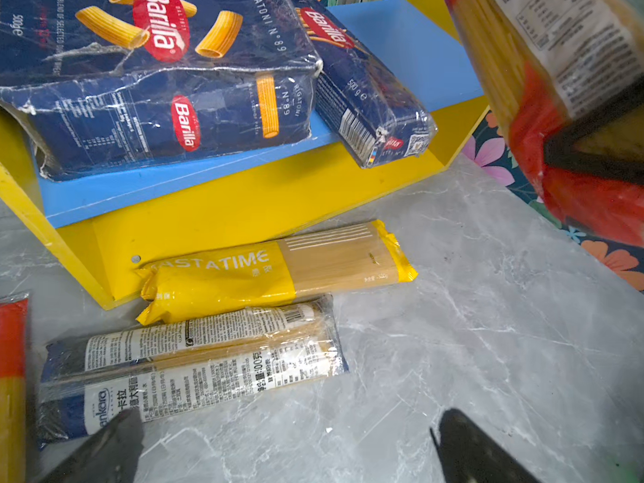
To get the white-label bag located at (193, 369) more centred, should the arm rotate the camera a bit right? no
Suppose the image is cut down the middle and the two halves trade places. Would the part of the white-label bag located at (193, 369) then sit in the right-hand half? yes
